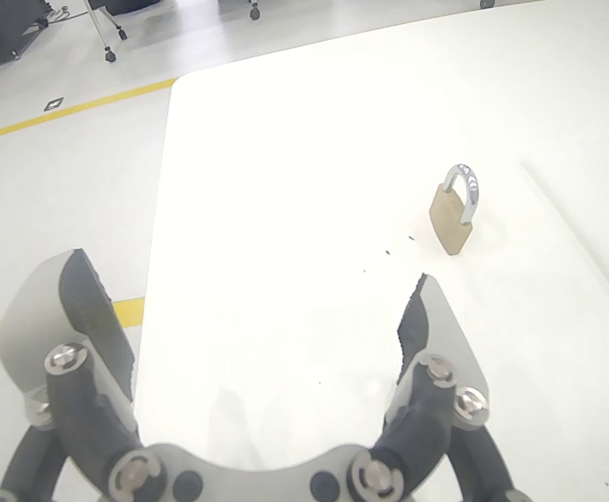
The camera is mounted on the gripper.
<question>Let me know the depth of the spot at pixel (366, 295).</question>
<answer>0.253 m</answer>
<question>For the spot at pixel (318, 83) and the padlock @ (452, 216), whose distance to the camera is larger?</question>
<answer>the spot at pixel (318, 83)</answer>
<question>how far away is the spot at pixel (297, 31) from the camera in this shot</question>
<answer>2.111 m</answer>
<question>For this image, determine the depth of the spot at pixel (105, 75).</question>
<answer>2.128 m</answer>
